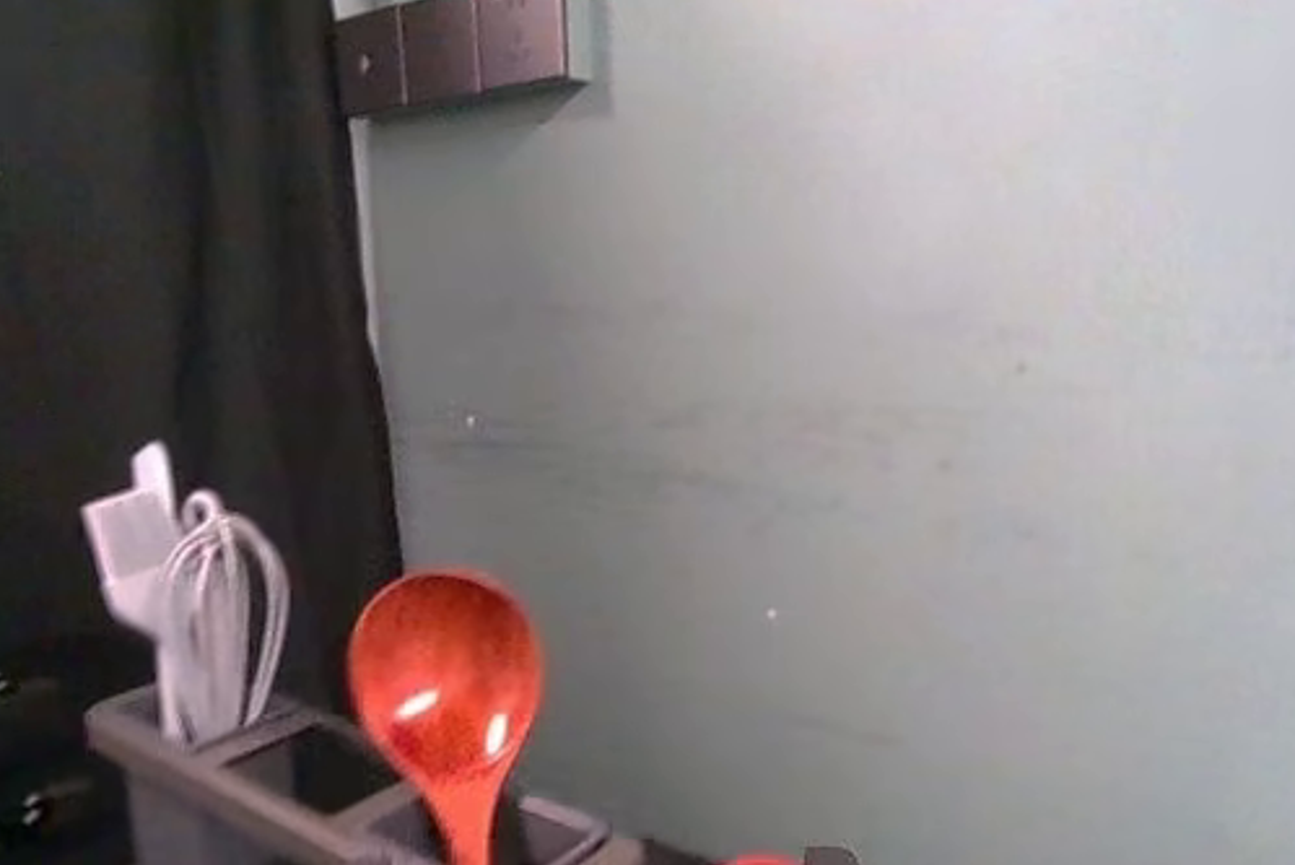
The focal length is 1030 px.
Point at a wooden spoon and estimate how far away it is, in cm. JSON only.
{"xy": [445, 648], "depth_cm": 33.9}
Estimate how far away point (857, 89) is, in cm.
71.9
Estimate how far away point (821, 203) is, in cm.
75.3
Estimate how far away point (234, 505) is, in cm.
102.2
